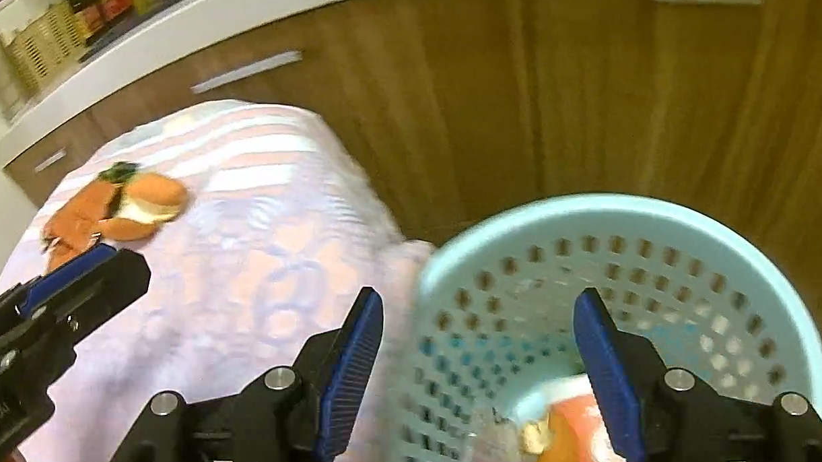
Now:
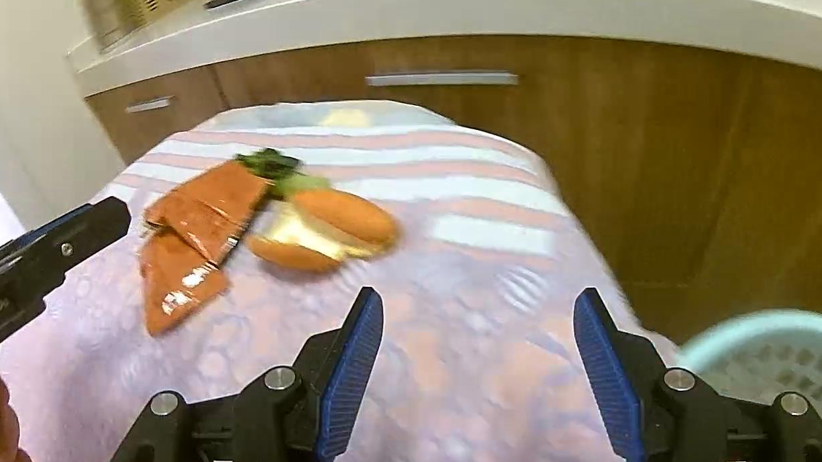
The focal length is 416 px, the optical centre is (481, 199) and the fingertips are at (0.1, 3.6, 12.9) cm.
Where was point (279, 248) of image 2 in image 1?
[114, 226]
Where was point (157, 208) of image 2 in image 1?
[48, 226]
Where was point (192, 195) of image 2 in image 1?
[69, 210]
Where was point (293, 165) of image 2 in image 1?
[134, 168]
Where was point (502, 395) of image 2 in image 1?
[238, 295]
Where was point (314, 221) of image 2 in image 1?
[140, 203]
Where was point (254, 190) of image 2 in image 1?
[108, 194]
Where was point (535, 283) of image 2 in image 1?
[272, 205]
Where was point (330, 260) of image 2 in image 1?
[148, 227]
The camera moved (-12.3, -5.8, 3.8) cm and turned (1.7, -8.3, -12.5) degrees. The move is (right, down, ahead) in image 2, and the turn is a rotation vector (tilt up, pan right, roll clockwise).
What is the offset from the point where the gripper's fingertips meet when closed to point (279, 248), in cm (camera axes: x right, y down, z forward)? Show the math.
Match in image 1: (114, 226)
Lens distortion: too large to triangulate
Depth by eye ~ 22.0 cm
Right of the camera ~ -11.8 cm
Down from the camera ~ 2.8 cm
From the fingertips = (right, down, depth) - fingertips = (-11.8, 2.8, 22.0) - (0.1, 3.6, 12.9) = (-11.9, -0.8, 9.1) cm
Between the fingers? no
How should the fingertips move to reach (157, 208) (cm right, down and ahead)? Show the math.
Match in image 1: (48, 226)
Lens distortion: too large to triangulate
Depth by eye ~ 23.9 cm
Right of the camera ~ -24.1 cm
Down from the camera ~ 0.7 cm
From the fingertips = (right, down, depth) - fingertips = (-24.1, 0.7, 23.9) - (0.1, 3.6, 12.9) = (-24.2, -2.9, 11.0) cm
Between the fingers? no
